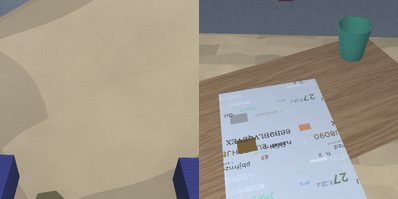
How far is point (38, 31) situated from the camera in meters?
0.120

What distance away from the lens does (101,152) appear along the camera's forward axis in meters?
0.135

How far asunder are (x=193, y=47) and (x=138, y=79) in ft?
0.085

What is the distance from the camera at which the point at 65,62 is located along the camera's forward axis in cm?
12.3

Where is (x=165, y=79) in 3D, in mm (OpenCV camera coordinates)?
(28, -8, 125)

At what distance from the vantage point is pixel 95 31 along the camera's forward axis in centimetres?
11.9

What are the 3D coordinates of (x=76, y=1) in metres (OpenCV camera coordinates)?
(-0.009, -0.039, 0.116)

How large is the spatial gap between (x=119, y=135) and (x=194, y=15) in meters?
0.060

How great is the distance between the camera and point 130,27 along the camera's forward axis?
119mm

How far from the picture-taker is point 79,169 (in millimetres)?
137

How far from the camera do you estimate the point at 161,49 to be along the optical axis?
0.121 m

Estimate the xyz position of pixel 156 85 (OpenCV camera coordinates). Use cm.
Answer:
(2.5, -0.6, 12.5)

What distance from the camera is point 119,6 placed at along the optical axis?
4.59 inches

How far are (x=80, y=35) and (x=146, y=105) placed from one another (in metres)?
0.042

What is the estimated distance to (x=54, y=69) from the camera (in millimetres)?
124
